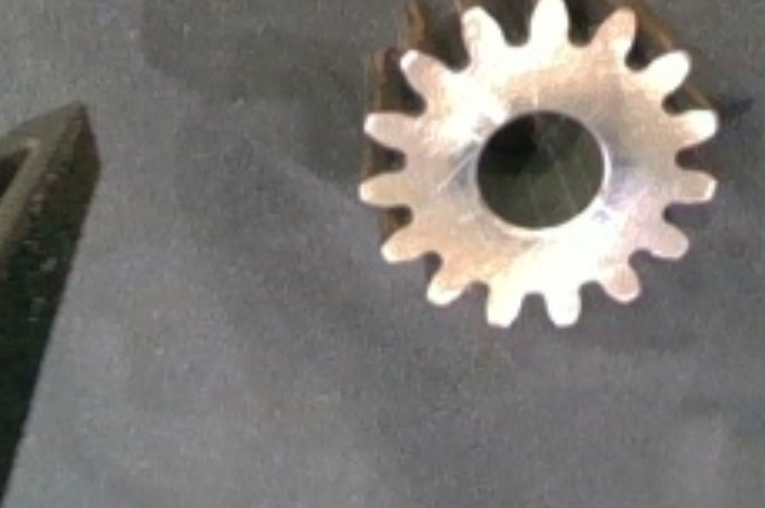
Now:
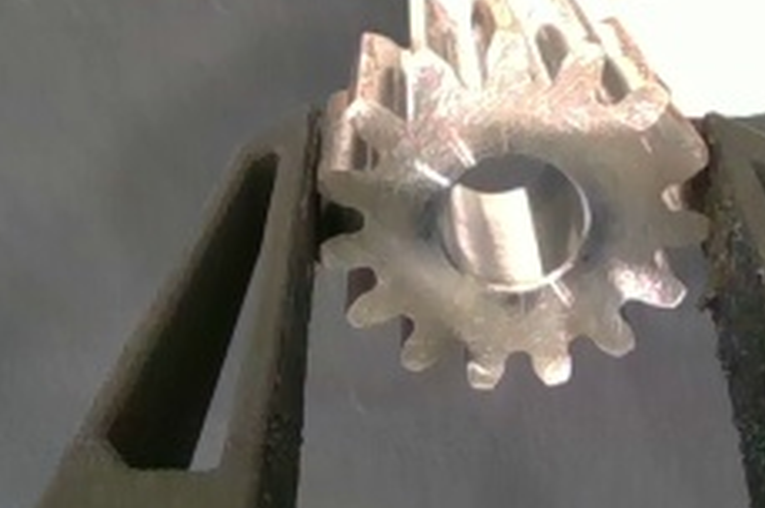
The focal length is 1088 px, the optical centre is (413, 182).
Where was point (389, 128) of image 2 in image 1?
moved
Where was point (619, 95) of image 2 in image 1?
moved
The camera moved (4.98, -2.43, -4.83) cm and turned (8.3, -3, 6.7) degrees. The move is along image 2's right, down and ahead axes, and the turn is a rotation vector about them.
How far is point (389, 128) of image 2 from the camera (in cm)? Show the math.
In image 1: it moved, so can't triangulate
Depth by eye ≈ 10.9 cm
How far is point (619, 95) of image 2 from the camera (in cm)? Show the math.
In image 1: it moved, so can't triangulate
Depth by eye ≈ 11.0 cm
